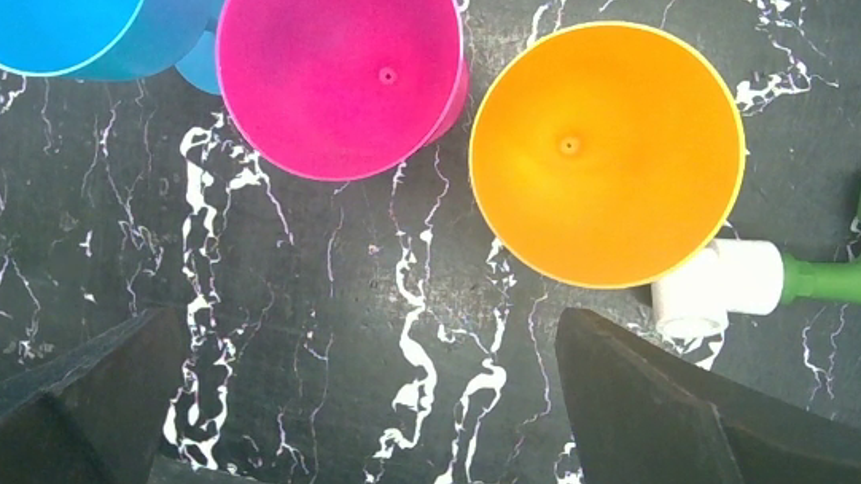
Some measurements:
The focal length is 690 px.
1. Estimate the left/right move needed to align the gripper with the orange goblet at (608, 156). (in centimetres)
That's 11.4 centimetres right.
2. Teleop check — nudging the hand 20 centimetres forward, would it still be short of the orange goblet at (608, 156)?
No
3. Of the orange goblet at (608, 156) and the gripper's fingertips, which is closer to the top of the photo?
The orange goblet at (608, 156) is closer to the top edge than the gripper's fingertips.
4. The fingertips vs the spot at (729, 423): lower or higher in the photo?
The fingertips are higher in the photo.
